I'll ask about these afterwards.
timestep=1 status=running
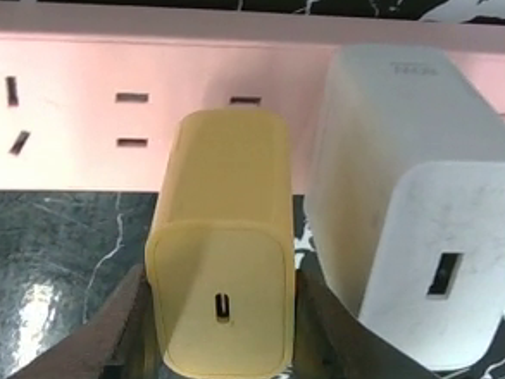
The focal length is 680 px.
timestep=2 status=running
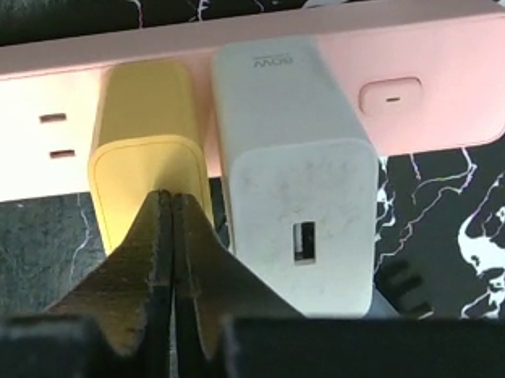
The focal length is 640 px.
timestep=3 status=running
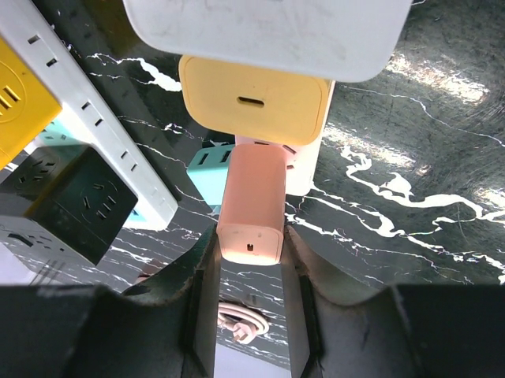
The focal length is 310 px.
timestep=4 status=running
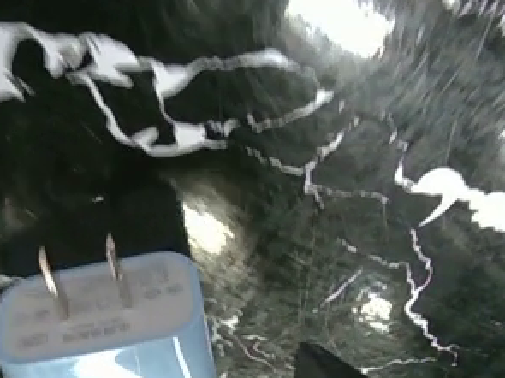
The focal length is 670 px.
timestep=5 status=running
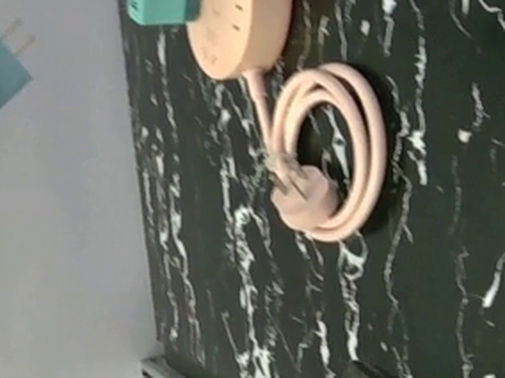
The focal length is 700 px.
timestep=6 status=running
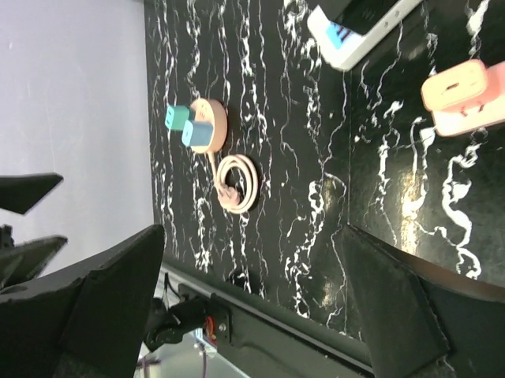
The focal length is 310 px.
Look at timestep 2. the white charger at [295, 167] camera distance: 133 mm.
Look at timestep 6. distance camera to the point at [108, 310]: 94 mm.
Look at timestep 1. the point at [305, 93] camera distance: 171 mm.
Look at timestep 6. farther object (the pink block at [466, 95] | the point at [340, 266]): The point at [340, 266].
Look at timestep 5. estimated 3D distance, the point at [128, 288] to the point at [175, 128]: 257 mm.
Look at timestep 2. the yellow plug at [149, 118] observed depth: 146 mm.
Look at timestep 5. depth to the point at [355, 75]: 395 mm.
